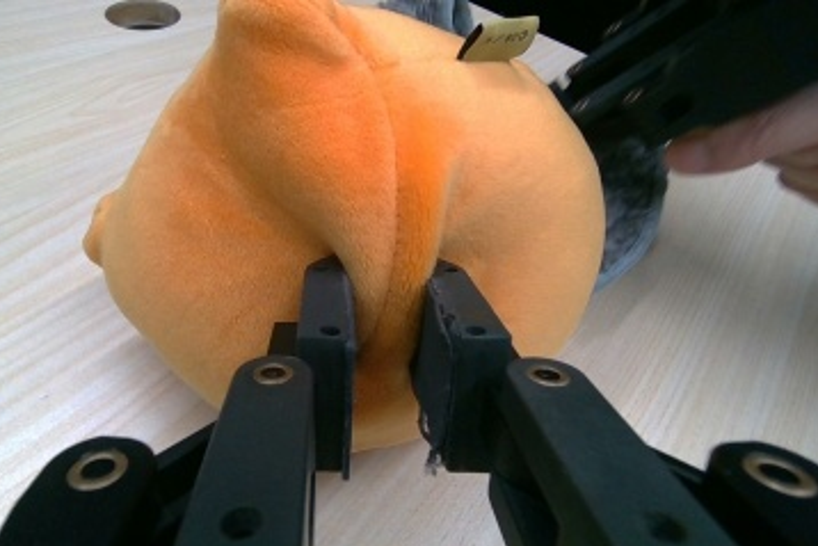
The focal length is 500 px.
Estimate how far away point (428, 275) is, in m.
0.091
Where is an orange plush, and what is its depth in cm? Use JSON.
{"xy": [387, 154], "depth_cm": 8.5}
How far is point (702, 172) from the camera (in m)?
0.163
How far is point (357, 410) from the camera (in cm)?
10.3
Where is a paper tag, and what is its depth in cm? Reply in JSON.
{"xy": [501, 39], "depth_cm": 9.5}
